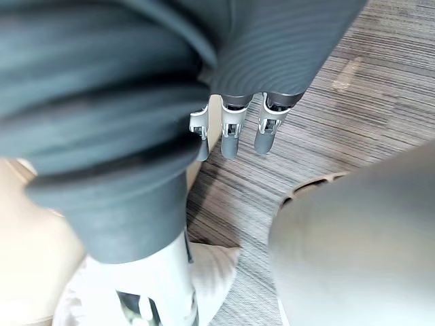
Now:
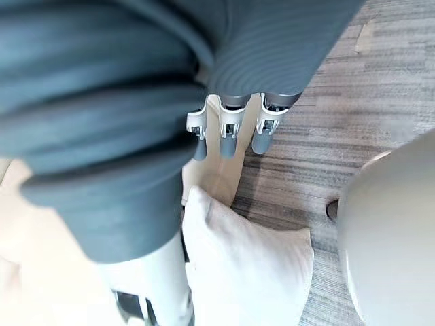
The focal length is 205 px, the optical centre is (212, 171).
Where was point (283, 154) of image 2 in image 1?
[238, 172]
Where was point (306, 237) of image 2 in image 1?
[236, 254]
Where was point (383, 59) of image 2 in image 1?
[352, 104]
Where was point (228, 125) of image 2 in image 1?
on the gripper
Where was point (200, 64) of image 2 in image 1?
on the gripper
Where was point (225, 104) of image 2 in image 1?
on the gripper
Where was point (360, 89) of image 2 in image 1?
[322, 129]
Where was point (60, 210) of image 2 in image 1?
on the gripper
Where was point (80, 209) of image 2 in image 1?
on the gripper
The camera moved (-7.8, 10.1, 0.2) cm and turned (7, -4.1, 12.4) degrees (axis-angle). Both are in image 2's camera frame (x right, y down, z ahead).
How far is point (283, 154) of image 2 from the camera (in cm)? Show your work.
Match in image 1: (238, 172)
Lens distortion: small
Corrected for the turn = (238, 172) rotated by (-7, 4.1, -12.4) degrees = (256, 190)
Disparity in y = 190 − 154 = 36 px
Pixels from centre = 190 − 171 = 19 px
Depth = (focal length × move down − pixels from centre × move ahead) ÷ disparity = (205 × 10.1 − 19 × 0.2) ÷ 36 = (2070.5 − 3.8) ÷ 36 = 2066.7 ÷ 36 = 57.4 cm
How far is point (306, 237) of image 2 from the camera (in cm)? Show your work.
Match in image 1: (236, 254)
Lens distortion: small
Corrected for the turn = (236, 254) rotated by (-7, 4.1, -12.4) degrees = (274, 277)
Disparity in y = 277 − 237 = 40 px
Pixels from centre = 277 − 171 = 106 px
Depth = (focal length × move down − pixels from centre × move ahead) ÷ disparity = (205 × 10.1 − 106 × 0.2) ÷ 40 = (2070.5 − 21.2) ÷ 40 = 2049.3 ÷ 40 = 51.2 cm
